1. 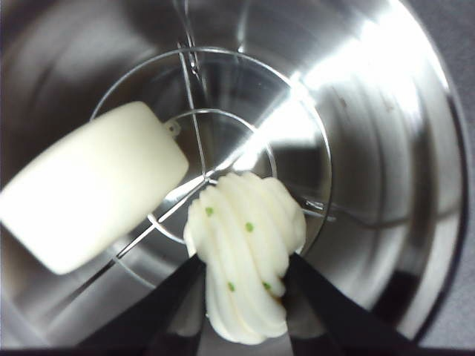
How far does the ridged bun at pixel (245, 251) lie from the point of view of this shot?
107 mm
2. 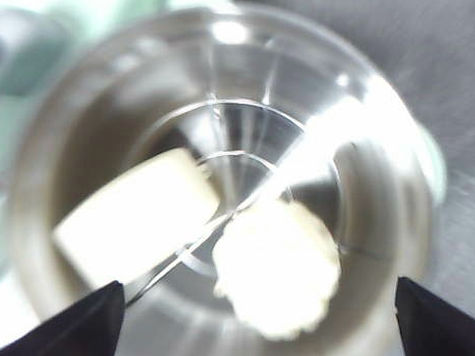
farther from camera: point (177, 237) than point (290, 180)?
no
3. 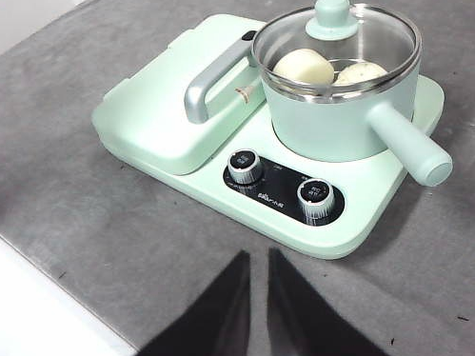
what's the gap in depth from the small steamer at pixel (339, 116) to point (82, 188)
192 mm
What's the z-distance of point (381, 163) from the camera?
415 mm
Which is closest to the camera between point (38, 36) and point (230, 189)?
point (230, 189)
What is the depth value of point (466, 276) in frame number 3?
381 mm
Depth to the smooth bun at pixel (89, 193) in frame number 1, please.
99 mm
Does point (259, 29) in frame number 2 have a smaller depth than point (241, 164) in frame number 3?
yes
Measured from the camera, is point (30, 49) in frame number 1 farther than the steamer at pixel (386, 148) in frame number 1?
no
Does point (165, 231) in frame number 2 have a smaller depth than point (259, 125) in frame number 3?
yes
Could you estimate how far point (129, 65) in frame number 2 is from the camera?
179 mm
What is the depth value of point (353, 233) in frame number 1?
158 mm
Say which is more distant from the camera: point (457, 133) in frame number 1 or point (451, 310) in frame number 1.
point (451, 310) in frame number 1
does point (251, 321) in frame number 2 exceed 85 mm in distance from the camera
yes
